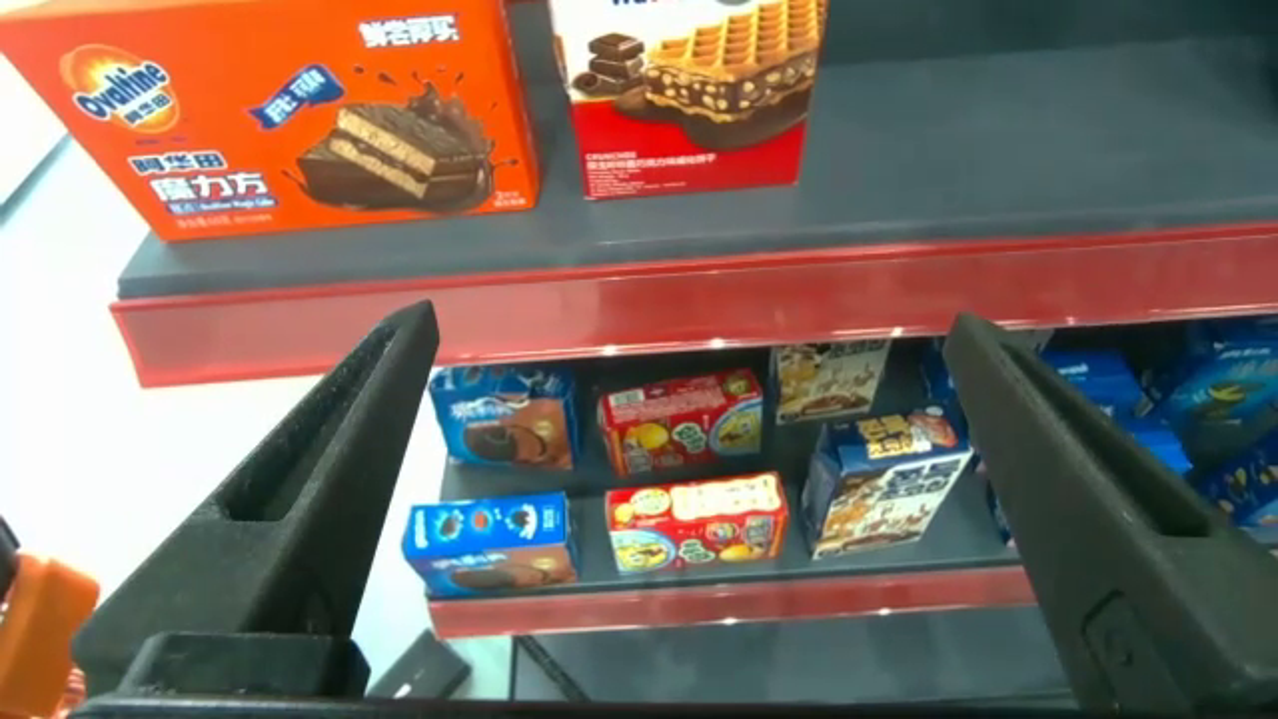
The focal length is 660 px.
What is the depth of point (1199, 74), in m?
0.334
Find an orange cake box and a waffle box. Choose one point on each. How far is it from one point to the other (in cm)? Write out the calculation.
Orange cake box: pixel (272, 116), depth ~ 23.2 cm
Waffle box: pixel (689, 70), depth ~ 23.3 cm
Difference across the image ~ 15.0 cm
Depth difference = 23.3 - 23.2 = 0.1 cm
Straight-line distance = sqrt(difference across the image**2 + depth difference**2) = sqrt(15.0**2 + 0.1**2) = 15.0 cm
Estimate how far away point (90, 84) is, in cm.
22.1
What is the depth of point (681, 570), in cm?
55.9
